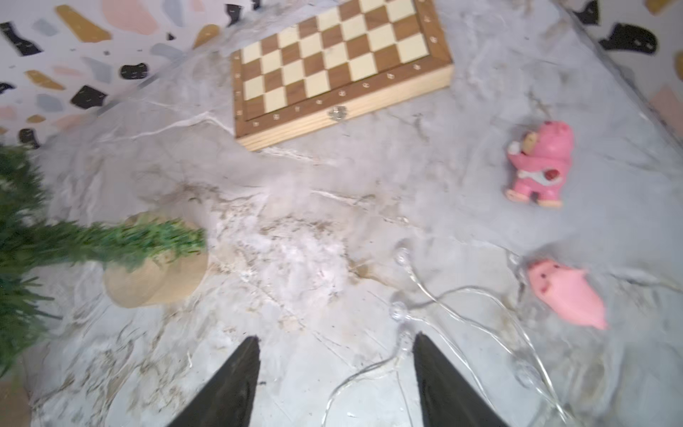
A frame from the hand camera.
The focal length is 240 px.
[request] Do I correct left or right to get aligned with the pink bear toy seen at (539, 157)?
[reply] right
[request] Along the tool's up/down axis, how far is the pink bear toy seen at (539, 157) from the gripper's pointing line? Use mm.
[reply] up: 38 mm
[request] Can you tell how far the pink bear toy seen at (539, 157) is from the camera? Use mm.
[reply] 193 mm
